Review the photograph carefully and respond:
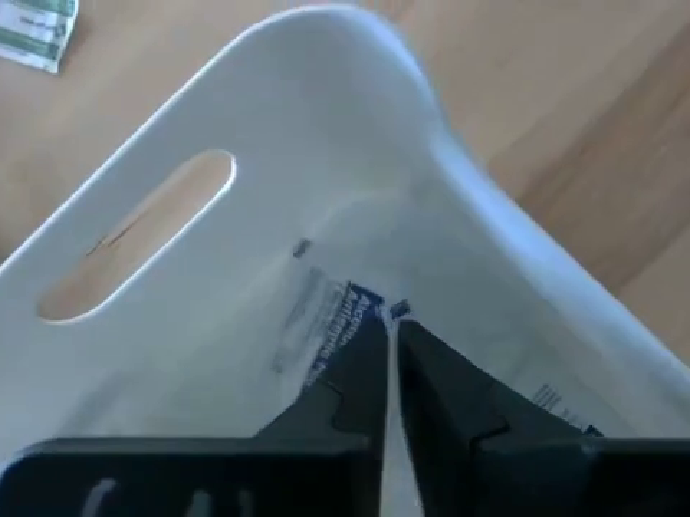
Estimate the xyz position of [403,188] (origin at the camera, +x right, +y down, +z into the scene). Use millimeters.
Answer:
(18, -22, 145)

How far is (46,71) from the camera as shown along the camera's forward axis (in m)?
0.202

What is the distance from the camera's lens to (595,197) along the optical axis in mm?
144

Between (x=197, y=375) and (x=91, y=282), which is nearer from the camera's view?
(x=197, y=375)

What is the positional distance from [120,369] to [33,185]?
10.3 centimetres

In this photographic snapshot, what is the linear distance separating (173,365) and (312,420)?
10.5 cm

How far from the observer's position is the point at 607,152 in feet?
0.478

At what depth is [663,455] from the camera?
0.034 meters

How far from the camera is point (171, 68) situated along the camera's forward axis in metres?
0.188

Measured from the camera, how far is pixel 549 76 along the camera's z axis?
154 mm

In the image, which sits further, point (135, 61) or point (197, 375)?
point (135, 61)

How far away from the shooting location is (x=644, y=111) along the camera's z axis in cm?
14.5

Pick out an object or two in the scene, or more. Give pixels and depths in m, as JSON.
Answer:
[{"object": "printed packet", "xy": [328, 319], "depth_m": 0.149}, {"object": "white tray", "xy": [321, 86], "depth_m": 0.105}]

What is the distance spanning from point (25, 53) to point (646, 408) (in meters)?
0.271

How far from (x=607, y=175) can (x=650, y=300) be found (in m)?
0.041

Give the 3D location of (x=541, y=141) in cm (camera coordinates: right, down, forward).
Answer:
(6.4, -3.8, 15.1)

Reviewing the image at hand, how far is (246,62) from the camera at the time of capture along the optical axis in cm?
9.0
